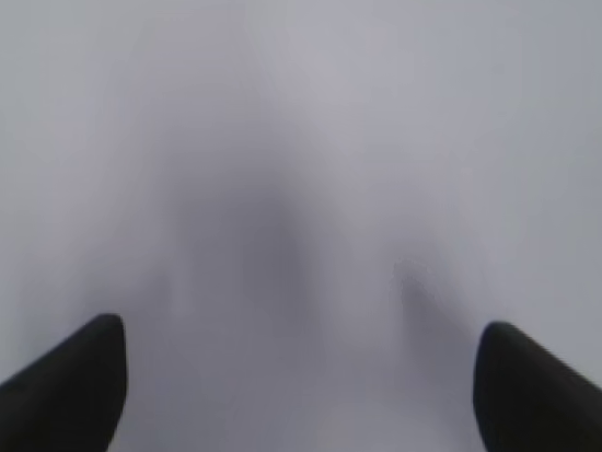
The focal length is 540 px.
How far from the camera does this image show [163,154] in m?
0.218

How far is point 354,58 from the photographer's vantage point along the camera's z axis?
221 millimetres

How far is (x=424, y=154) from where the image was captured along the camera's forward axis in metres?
0.204

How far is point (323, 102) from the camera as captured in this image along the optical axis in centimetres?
21.6

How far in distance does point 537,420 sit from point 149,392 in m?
0.136

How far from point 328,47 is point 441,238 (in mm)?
93

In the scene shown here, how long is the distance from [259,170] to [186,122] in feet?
0.129

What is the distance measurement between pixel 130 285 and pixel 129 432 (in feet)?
0.167

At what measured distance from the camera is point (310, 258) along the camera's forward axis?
19.7 cm

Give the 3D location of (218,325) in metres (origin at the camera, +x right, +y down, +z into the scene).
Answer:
(-0.030, 0.036, 0.194)

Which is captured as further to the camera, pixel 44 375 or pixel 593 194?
pixel 593 194

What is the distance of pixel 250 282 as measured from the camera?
0.197 meters

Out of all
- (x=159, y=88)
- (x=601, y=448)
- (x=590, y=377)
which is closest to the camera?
(x=601, y=448)

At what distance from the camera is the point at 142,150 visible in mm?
220

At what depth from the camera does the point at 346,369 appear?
0.185 meters

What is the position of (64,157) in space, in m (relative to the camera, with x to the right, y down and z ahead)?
(-0.099, -0.029, 0.224)

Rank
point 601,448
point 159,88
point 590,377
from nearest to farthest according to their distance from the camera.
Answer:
point 601,448 → point 590,377 → point 159,88

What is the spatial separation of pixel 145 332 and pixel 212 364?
0.093ft

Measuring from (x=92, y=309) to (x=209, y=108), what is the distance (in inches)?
3.59

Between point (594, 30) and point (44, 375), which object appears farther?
point (594, 30)

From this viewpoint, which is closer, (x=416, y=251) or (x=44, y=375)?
(x=44, y=375)

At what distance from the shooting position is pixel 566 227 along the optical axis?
189mm

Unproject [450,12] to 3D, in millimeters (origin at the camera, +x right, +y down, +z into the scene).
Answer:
(62, -89, 222)
